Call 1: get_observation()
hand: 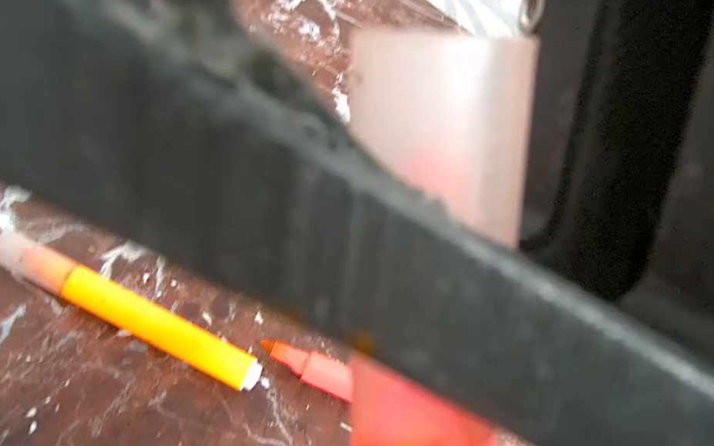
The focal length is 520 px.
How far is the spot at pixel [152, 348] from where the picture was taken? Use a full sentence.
The spot at pixel [152, 348] appears at a camera distance of 0.267 m.
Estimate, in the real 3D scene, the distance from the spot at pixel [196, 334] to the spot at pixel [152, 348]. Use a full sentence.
The straight-line distance between the spot at pixel [196, 334] and the spot at pixel [152, 348] is 0.022 m.
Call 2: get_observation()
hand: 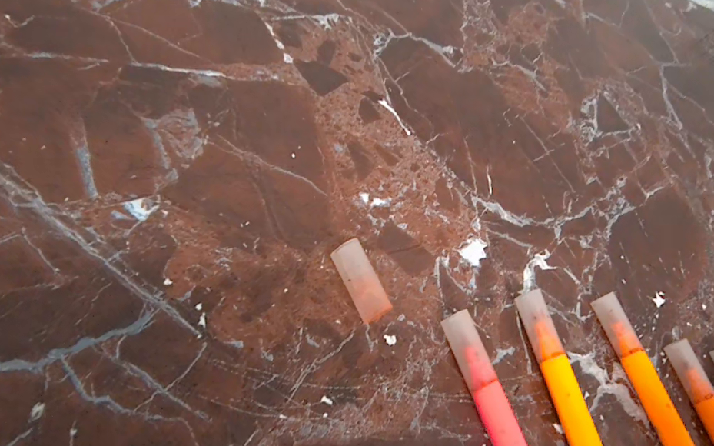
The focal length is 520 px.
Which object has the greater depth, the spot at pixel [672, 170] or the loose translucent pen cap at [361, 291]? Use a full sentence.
Measured from the camera, the farther of the spot at pixel [672, 170] and the loose translucent pen cap at [361, 291] is the spot at pixel [672, 170].
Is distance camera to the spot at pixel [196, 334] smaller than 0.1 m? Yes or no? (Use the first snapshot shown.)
No.
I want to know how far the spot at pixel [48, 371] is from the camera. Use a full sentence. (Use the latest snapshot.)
The picture puts the spot at pixel [48, 371] at a depth of 0.194 m.
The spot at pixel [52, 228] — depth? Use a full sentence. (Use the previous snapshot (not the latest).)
The z-distance from the camera to the spot at pixel [52, 228] is 0.288 m.
